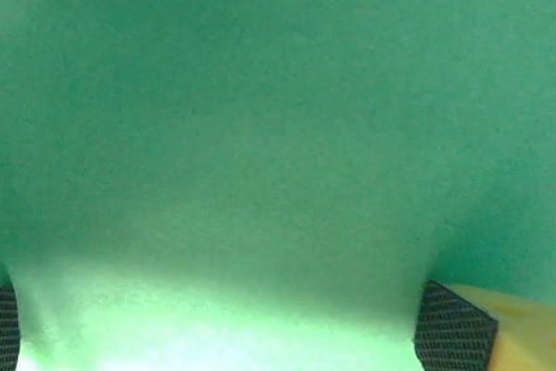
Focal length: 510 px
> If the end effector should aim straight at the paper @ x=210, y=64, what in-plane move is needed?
left 0.2 cm, up 4.5 cm
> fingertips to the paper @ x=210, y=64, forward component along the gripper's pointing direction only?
0.7 cm
